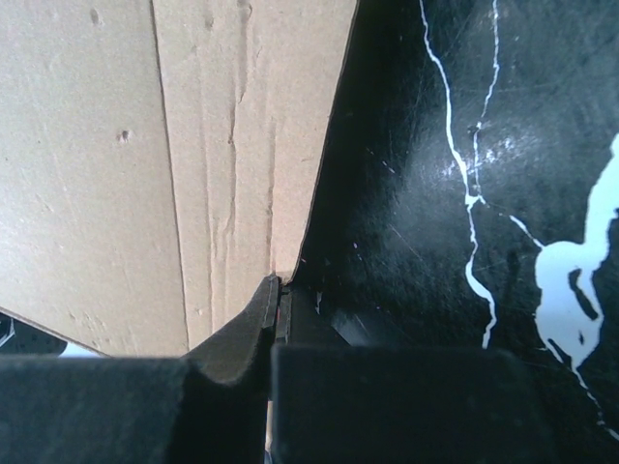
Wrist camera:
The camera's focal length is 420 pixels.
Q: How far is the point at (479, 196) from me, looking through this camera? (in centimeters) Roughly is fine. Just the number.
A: 8
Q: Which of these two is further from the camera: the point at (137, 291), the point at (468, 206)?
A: point at (137, 291)
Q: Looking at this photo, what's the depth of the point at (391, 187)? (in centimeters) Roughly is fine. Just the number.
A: 10
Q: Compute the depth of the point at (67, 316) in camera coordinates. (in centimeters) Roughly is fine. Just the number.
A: 26
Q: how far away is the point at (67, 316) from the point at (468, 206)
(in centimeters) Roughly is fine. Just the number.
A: 26
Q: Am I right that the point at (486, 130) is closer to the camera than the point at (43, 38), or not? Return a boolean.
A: True
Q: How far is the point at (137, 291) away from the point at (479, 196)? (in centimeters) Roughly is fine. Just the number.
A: 17
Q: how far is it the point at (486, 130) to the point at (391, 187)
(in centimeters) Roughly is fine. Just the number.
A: 3
